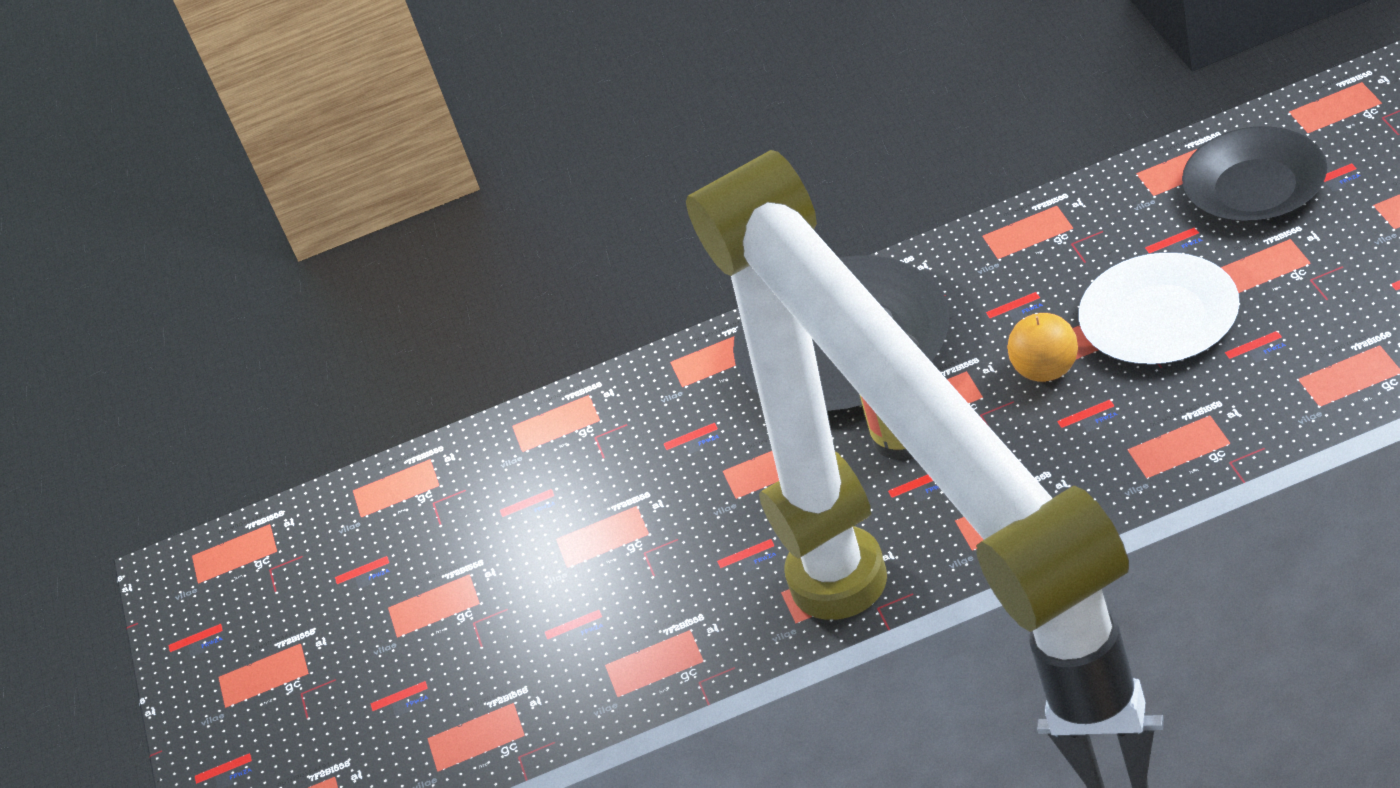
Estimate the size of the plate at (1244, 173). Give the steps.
Actual size ≈ 14.3 cm
Edges: (1183, 173), (1326, 173)
Apparent size = 1326 - 1183 = 143 px
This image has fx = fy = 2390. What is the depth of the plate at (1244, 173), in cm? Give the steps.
Depth = focal length · actual size / apparent size = 2390 · 14.3 / 143 = 239.0 cm
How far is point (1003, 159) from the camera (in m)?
3.878
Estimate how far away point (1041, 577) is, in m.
1.549
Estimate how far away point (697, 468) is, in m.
2.353
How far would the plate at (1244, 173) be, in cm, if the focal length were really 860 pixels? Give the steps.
Depth = focal length · actual size / apparent size = 860 · 14.3 / 143 = 86.0 cm
